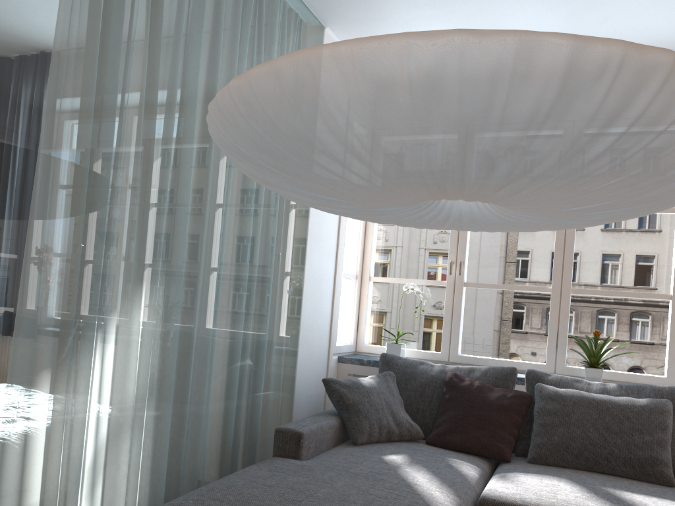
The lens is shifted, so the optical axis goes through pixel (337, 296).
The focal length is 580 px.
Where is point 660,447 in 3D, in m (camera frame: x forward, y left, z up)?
(2.78, -1.54, -0.72)

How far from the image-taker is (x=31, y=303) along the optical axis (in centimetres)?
174

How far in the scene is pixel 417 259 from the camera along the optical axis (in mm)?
62998

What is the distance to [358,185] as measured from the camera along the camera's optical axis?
1.44 m

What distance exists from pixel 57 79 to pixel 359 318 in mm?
2837

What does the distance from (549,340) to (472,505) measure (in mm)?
1672

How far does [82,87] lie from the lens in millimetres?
1854

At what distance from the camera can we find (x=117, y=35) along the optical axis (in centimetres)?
197

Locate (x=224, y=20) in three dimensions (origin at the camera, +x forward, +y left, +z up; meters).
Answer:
(2.53, 0.49, 1.20)

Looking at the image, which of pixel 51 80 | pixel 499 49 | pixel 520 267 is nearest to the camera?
pixel 499 49

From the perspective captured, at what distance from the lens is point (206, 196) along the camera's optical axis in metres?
2.50

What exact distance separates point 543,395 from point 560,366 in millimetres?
750

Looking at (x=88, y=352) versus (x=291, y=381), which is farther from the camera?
(x=291, y=381)

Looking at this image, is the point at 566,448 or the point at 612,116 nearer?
the point at 612,116

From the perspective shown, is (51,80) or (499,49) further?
(51,80)

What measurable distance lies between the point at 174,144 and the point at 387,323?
2444 inches

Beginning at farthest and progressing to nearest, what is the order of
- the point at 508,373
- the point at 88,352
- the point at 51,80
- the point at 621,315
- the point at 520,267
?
the point at 520,267, the point at 621,315, the point at 508,373, the point at 88,352, the point at 51,80

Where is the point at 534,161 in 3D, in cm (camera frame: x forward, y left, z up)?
(119, -40, 28)

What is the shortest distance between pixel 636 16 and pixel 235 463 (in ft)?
10.1

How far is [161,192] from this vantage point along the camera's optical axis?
7.32ft

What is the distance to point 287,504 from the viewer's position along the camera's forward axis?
2053 millimetres

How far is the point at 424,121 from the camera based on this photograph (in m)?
1.12

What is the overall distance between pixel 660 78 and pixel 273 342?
2.39 m
